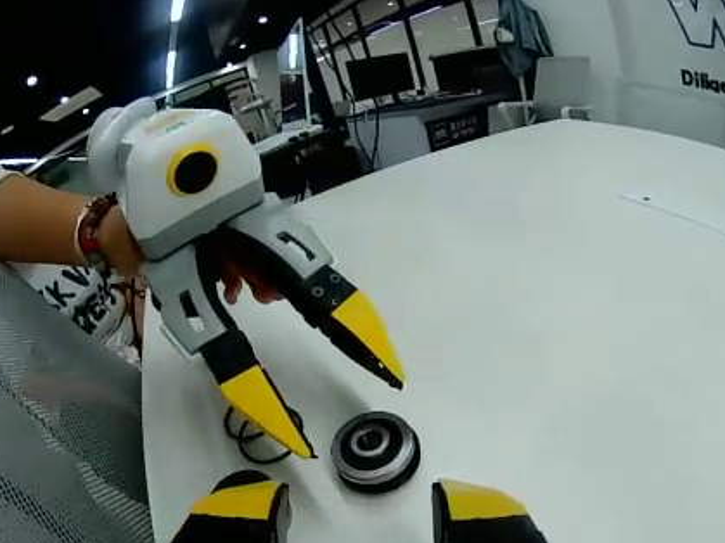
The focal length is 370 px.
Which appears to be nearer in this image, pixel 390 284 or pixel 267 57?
pixel 390 284

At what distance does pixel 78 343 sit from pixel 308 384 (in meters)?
0.231

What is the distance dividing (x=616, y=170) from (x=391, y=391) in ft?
1.706

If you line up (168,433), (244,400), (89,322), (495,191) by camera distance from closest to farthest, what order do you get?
(244,400), (168,433), (495,191), (89,322)

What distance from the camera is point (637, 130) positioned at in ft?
2.373

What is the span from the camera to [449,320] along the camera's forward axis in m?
0.257

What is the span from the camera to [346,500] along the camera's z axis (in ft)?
0.502

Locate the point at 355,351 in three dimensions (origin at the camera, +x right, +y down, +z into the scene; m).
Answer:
(-0.003, 0.038, 0.173)

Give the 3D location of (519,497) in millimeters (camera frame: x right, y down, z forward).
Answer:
(73, 99, 131)

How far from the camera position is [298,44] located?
0.685m

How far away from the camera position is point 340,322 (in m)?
0.168

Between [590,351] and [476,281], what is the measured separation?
0.118 meters

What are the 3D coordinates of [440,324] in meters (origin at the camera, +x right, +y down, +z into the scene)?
(0.056, 0.037, 0.257)

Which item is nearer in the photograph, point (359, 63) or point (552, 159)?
point (552, 159)

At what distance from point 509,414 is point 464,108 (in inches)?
88.09

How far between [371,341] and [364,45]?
512.2cm

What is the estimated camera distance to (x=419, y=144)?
2.074 meters

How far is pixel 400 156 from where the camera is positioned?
7.296 ft

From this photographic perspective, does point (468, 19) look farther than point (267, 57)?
No

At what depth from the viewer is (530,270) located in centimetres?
28.7

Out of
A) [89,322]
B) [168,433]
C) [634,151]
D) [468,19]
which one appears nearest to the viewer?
[168,433]

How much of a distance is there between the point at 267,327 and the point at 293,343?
0.139ft

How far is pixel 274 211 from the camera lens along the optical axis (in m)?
0.201
